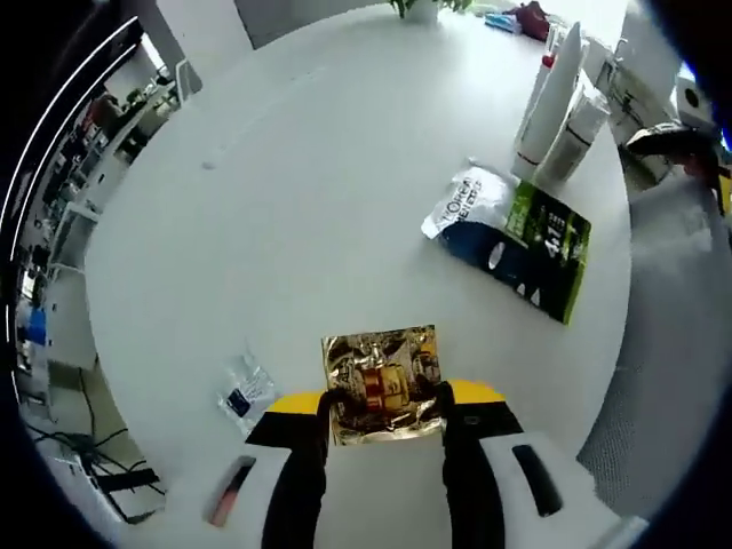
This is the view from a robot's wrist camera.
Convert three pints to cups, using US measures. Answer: Six cups
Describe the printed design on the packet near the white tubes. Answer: It has silver, dark blue, black and green areas with white lettering that includes "4" and "1".
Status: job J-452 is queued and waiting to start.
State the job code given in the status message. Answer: The job code is J-452.
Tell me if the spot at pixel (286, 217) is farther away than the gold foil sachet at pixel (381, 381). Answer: Yes.
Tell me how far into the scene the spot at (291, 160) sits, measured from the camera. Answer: 10 inches.
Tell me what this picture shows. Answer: A gripper with yellow-and-black fingers holds a shiny gold sachet over a white table that also has other packets and white tubes on it, in what looks like an office or lab.
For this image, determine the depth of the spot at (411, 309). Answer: 7 inches.
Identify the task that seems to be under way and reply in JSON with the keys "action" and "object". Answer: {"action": "gripping or picking up", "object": "shiny gold sachet"}
